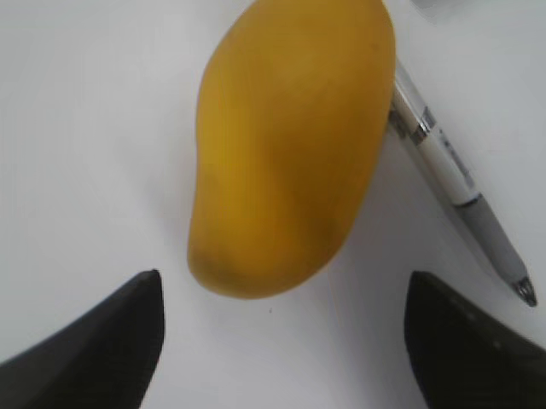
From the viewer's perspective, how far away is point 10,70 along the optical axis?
183 millimetres

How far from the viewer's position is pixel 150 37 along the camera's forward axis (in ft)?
0.578

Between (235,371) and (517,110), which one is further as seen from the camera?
(235,371)

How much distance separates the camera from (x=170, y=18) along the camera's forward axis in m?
0.174

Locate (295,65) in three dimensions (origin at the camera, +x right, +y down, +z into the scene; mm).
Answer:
(7, -37, 125)

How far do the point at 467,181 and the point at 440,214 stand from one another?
1.8 cm

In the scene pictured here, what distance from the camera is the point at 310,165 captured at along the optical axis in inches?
5.01

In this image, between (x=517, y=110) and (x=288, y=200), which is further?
(x=517, y=110)

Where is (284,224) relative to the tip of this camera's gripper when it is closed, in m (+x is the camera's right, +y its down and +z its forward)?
(0.001, -0.021, 0.011)

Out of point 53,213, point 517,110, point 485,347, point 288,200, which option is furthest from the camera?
point 53,213

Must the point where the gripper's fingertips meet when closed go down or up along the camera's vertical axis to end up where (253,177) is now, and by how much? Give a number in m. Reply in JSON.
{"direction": "up", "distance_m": 0.035}

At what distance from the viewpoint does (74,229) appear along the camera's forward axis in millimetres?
196

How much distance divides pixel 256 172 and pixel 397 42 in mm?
87

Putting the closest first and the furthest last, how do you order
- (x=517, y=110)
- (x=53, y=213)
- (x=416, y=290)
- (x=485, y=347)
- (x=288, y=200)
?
(x=485, y=347)
(x=416, y=290)
(x=288, y=200)
(x=517, y=110)
(x=53, y=213)

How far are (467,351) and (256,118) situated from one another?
0.270 feet

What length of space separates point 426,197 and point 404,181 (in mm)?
12

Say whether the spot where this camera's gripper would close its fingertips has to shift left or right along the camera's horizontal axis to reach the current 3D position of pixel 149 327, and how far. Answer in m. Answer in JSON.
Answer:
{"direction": "left", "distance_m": 0.034}

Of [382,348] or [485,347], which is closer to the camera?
[485,347]

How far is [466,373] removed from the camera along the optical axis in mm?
85

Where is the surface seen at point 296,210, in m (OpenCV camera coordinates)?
(0.007, 0.007, 0.130)

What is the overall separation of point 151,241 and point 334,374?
107 mm

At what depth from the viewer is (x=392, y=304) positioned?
19.1cm

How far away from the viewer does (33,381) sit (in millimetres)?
68

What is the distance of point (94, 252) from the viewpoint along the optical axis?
19.7cm

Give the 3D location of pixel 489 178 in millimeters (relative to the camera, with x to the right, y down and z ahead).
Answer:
(90, -4, 177)

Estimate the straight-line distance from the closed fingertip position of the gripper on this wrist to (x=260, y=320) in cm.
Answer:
8.3

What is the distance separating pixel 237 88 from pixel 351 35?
0.124 feet
